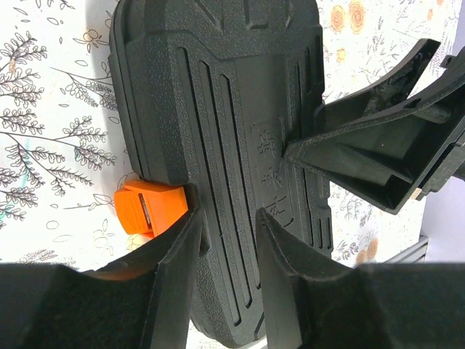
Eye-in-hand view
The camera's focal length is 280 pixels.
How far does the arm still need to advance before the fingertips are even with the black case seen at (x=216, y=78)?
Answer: 0.055m from the fingertips.
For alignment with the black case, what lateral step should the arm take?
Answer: My estimate is 0.005m left.
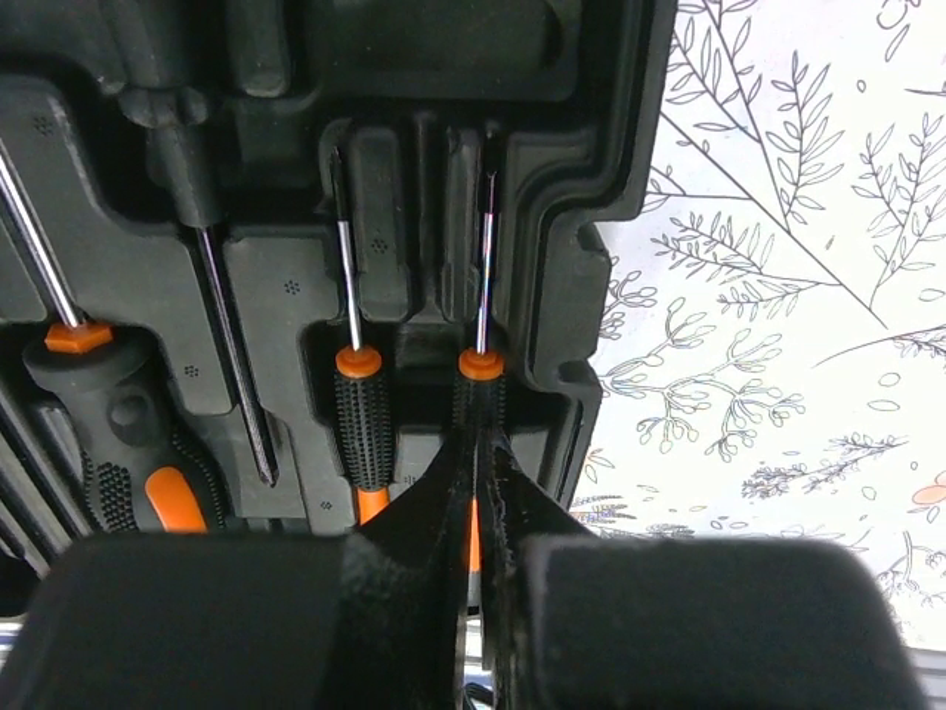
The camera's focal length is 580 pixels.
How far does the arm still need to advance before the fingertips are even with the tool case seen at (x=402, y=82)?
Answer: 0.035m from the fingertips.
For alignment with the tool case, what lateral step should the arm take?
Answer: My estimate is 0.015m left.
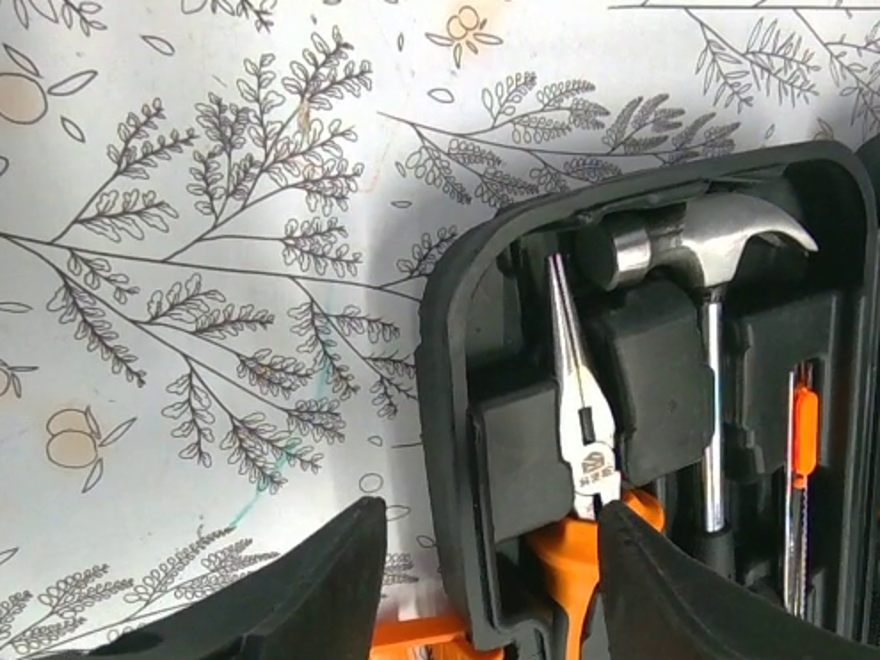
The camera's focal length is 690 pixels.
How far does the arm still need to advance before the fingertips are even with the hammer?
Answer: 0.073m from the fingertips.
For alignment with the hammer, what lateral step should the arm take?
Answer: My estimate is 0.055m right.
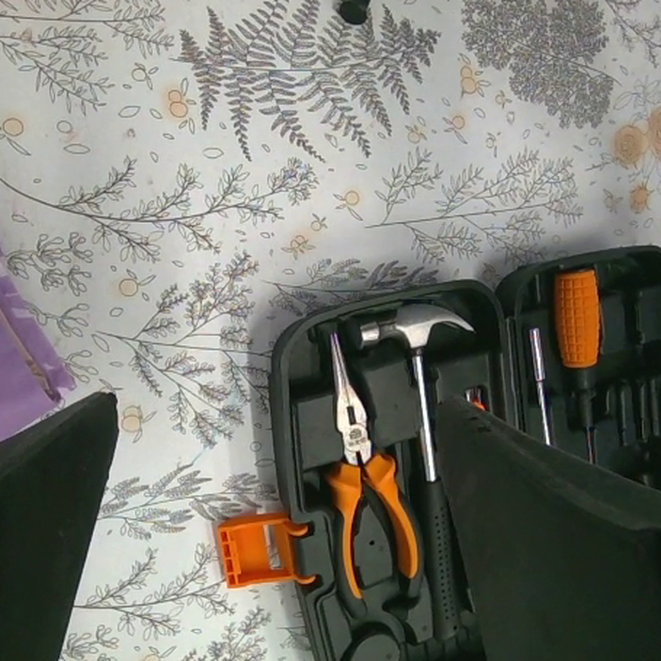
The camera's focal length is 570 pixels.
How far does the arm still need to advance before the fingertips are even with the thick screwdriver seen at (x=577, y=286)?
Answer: 0.165m from the fingertips.
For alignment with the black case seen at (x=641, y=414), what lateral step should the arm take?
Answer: My estimate is 0.250m right.
